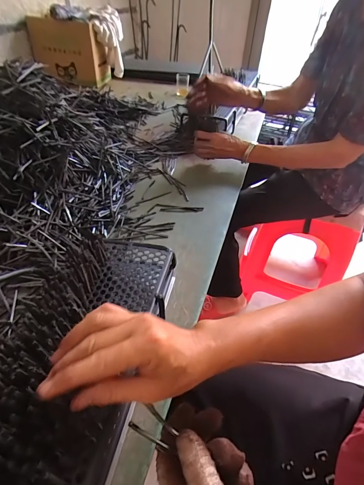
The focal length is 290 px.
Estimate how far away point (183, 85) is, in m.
1.238
